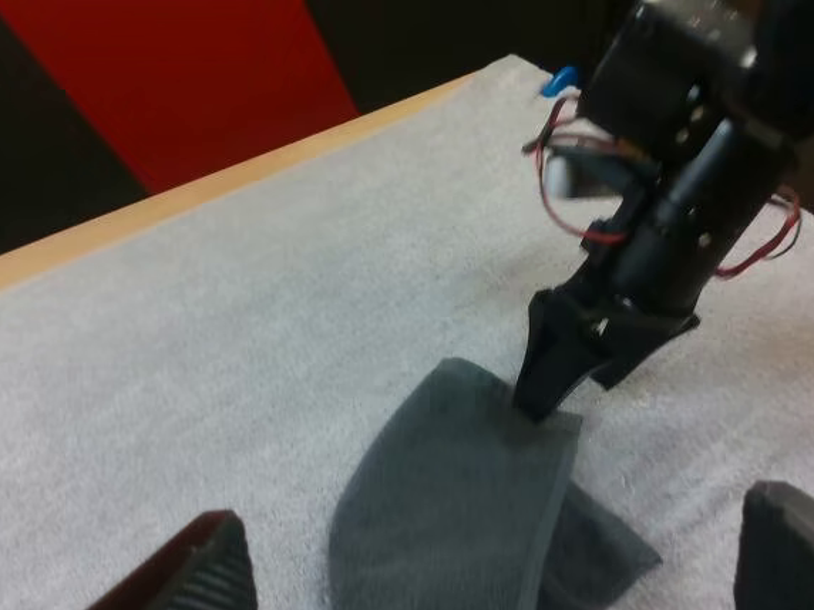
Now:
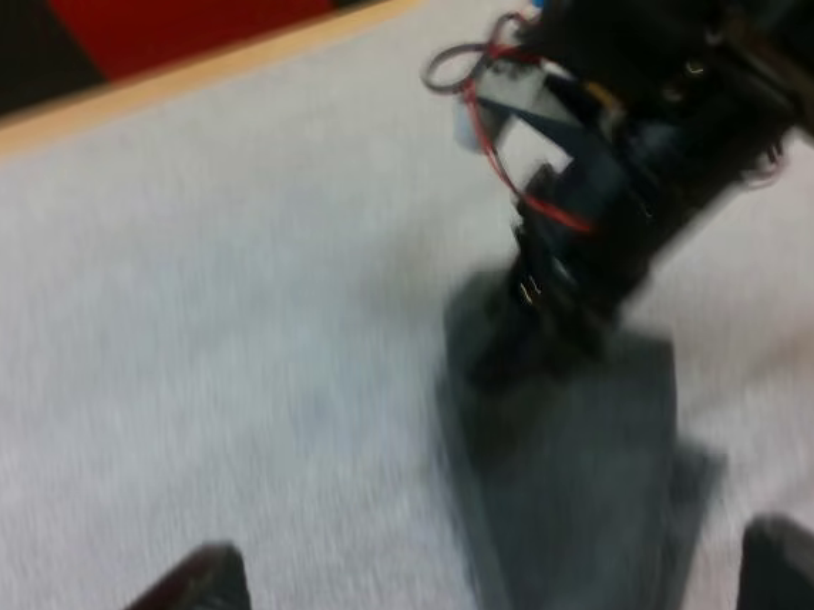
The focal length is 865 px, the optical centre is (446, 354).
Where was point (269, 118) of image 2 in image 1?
[294, 218]
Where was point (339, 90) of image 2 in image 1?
[359, 188]
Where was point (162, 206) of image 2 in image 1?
[195, 306]
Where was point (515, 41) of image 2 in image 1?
moved
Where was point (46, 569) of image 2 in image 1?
out of view
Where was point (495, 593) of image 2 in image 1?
out of view
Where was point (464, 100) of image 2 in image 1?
moved
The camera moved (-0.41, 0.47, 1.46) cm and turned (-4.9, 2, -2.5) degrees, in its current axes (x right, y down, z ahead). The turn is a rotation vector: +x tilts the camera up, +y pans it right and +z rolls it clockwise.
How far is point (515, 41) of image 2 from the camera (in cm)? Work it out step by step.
Same point in image 1: it moved, so can't triangulate
Depth by eye ≈ 30.6 cm
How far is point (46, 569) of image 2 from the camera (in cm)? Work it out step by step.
Same point in image 1: out of view, so can't triangulate
Depth by eye ≈ 40.2 cm
